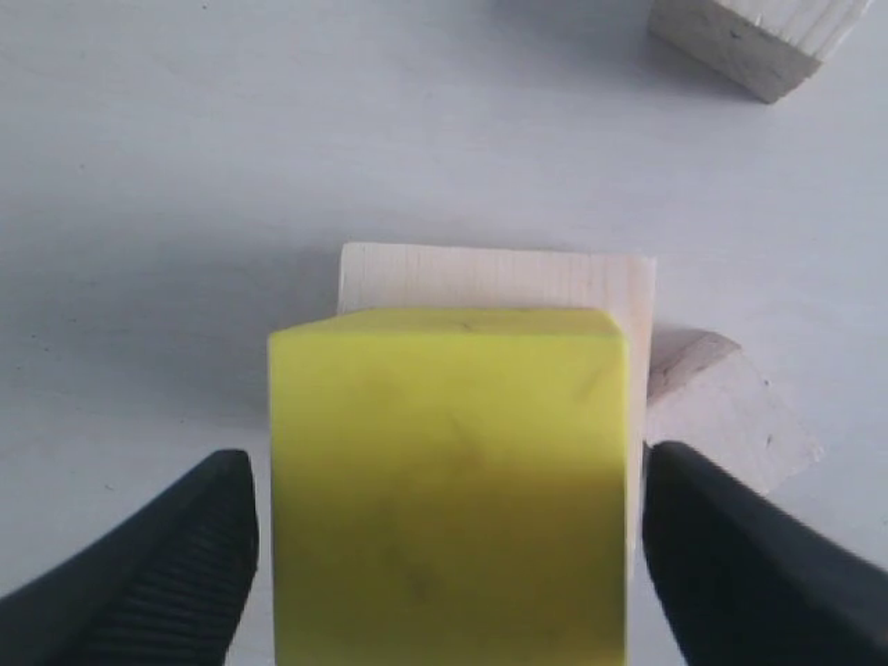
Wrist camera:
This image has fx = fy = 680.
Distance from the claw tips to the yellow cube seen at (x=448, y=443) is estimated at 1.4 centimetres.
